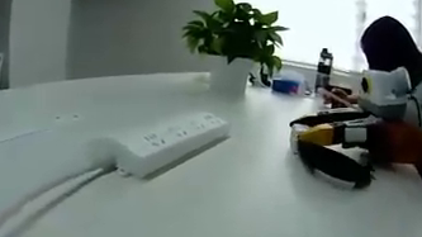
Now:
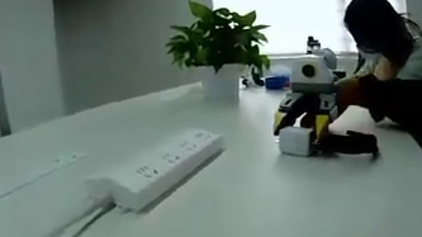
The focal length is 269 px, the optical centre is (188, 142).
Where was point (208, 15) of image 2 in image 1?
[230, 7]
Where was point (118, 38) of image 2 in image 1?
[133, 15]
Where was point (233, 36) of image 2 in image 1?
[252, 31]
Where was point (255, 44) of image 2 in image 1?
[270, 44]
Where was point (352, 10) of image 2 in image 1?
[371, 32]
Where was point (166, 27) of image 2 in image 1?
[186, 11]
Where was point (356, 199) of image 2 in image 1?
[353, 205]
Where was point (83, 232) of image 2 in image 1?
[80, 189]
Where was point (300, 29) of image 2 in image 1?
[316, 40]
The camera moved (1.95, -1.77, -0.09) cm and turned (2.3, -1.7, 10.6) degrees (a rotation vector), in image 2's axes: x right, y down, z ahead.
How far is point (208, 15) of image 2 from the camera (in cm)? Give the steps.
Same point in image 1: (230, 7)
Lens distortion: too large to triangulate
Depth ≈ 89.3 cm
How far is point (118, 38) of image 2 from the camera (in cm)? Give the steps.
Same point in image 1: (133, 15)
Lens distortion: too large to triangulate
Depth ≈ 294.7 cm
